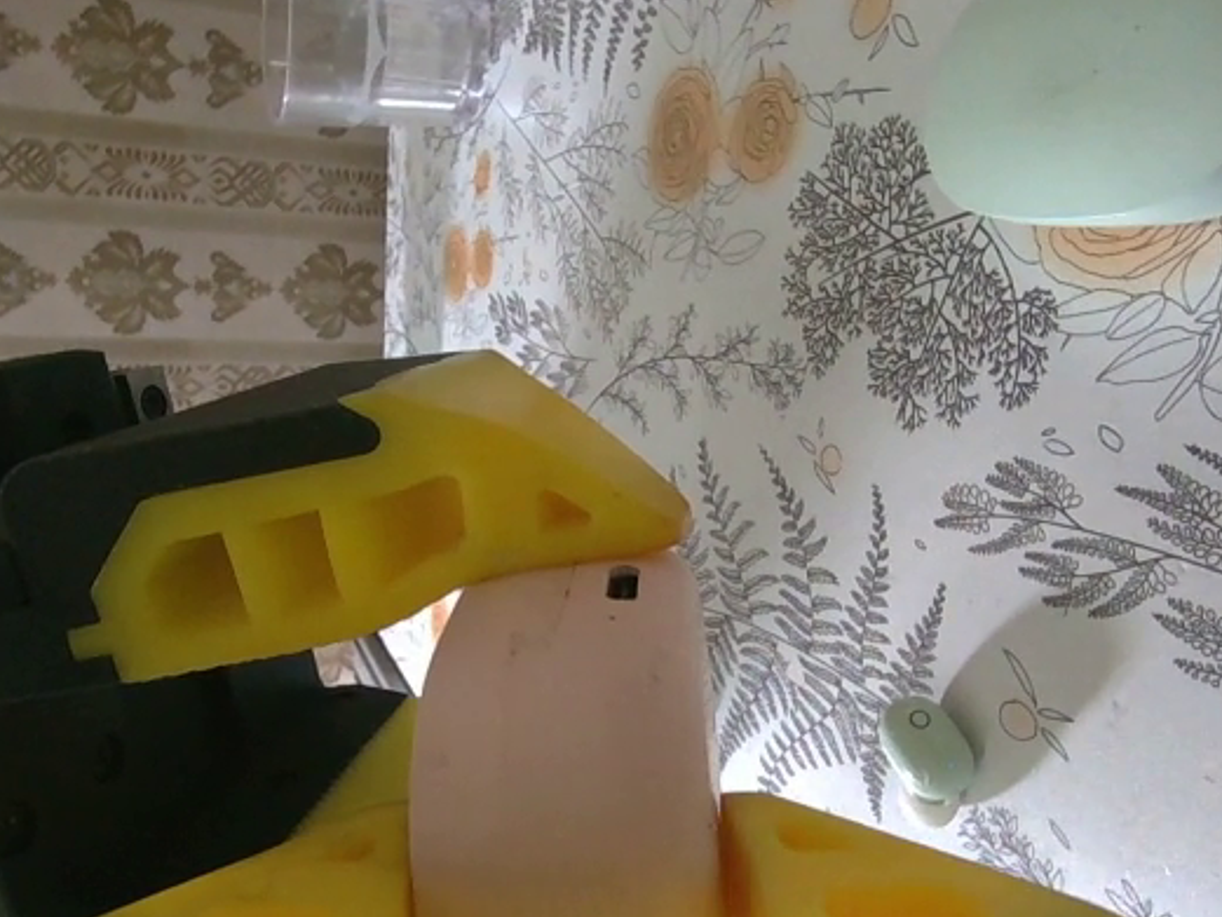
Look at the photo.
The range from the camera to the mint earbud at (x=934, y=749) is seven inches.
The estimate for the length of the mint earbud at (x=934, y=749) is one inch.
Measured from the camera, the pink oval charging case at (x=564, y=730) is three inches away.
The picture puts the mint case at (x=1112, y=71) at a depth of five inches.
